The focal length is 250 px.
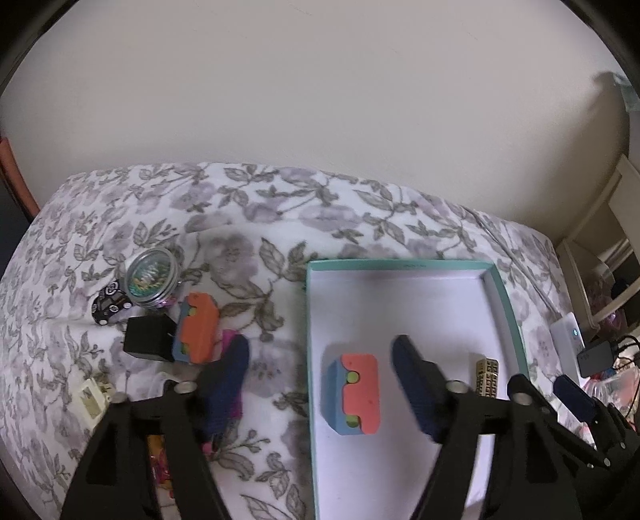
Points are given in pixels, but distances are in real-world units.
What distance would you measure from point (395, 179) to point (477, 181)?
0.145 meters

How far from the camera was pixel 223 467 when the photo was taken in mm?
152

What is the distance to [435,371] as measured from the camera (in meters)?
0.081

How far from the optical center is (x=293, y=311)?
238 mm

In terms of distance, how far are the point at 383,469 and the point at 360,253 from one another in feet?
0.741

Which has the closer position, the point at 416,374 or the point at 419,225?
the point at 416,374

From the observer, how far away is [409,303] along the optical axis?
0.245 meters

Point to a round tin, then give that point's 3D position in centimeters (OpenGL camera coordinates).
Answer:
(152, 278), at (-17.5, -0.4, -21.6)

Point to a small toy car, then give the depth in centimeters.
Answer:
[110,306], 20.5 centimeters

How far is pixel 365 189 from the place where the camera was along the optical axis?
13.51 inches

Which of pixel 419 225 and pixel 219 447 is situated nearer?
pixel 219 447

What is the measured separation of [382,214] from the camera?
31.6cm

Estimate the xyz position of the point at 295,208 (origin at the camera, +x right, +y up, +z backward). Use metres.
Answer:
(-0.031, 0.086, -0.312)

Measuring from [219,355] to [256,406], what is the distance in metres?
0.059

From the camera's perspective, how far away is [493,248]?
0.992 feet

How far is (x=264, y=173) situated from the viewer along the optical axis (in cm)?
35.2

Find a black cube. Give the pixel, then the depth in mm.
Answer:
(148, 338), 182 mm

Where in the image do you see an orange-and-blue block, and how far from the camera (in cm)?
[352, 394], 17.8 cm

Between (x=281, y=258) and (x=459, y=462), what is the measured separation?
9.76 inches

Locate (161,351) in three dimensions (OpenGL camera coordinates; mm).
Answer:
(-141, -69, -181)

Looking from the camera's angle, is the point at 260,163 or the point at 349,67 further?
the point at 260,163
